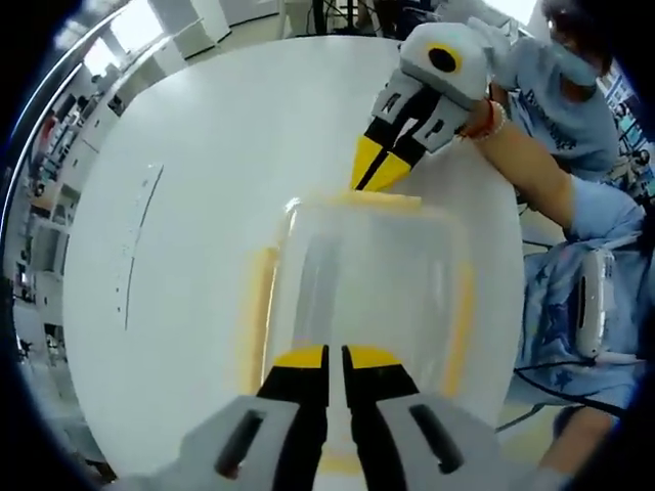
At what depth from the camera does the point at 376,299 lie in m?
0.203

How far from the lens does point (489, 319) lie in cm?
18.4

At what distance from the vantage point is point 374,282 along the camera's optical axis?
20.7cm

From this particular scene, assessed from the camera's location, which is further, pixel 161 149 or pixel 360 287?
pixel 161 149

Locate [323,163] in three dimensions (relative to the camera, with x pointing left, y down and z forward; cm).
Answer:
(1.1, -9.7, 24.6)

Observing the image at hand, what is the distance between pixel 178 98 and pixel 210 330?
556 mm

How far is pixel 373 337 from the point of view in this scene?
0.194 metres

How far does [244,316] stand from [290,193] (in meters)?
0.146

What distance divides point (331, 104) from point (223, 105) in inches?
8.23

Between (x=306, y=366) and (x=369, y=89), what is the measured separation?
368 mm

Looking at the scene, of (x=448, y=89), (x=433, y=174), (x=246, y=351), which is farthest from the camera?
(x=433, y=174)

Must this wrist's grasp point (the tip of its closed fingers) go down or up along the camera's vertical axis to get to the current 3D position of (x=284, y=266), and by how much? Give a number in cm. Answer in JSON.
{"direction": "up", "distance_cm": 2.8}

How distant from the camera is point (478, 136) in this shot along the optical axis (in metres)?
0.193

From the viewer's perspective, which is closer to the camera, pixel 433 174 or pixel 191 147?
pixel 433 174

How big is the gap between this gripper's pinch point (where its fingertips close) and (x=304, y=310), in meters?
0.087

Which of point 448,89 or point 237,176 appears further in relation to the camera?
point 237,176

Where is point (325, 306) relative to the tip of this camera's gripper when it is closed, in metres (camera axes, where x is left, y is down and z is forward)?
(0.004, 0.010, 0.081)

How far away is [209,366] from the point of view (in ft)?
0.641

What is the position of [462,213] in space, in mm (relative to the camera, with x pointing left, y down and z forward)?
(-150, -36, 217)

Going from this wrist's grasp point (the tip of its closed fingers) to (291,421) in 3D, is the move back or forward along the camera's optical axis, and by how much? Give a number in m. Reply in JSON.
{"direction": "back", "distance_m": 0.079}

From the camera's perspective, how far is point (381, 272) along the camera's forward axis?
20.9 centimetres

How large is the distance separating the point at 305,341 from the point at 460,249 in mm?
189

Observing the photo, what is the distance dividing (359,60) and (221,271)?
0.442 meters

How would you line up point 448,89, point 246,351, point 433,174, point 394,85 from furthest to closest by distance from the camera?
point 433,174 > point 246,351 > point 394,85 > point 448,89

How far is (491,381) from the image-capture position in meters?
0.163

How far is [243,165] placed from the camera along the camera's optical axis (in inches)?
10.14

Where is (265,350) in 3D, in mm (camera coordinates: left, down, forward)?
(70, 110, 198)
